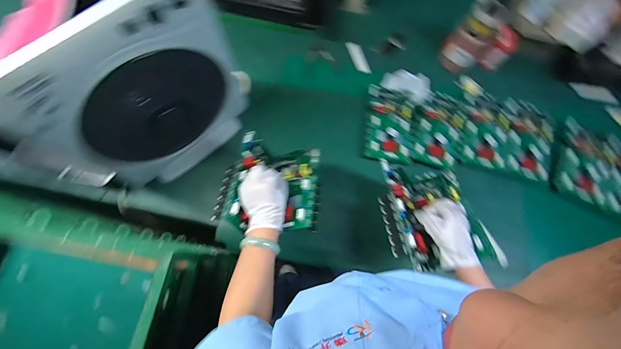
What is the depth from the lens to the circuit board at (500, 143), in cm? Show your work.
Edge pixels: (462, 131), (552, 143)
True size across the view ≈ 26.0 cm
Size in pixels = √((552 − 462)² + (143 − 131)²) = 91 px
Focal length ≈ 280 px
Depth = focal length × true size ÷ size in pixels = 280 × 26.0 ÷ 91 = 80.0 cm
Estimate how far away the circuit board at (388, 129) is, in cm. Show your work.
Edge pixels: (392, 90), (385, 159)
True size across the view ≈ 20.0 cm
Size in pixels = √((392 − 385)² + (159 − 90)²) = 69 px
Depth = focal length × true size ÷ size in pixels = 280 × 20.0 ÷ 69 = 81.2 cm
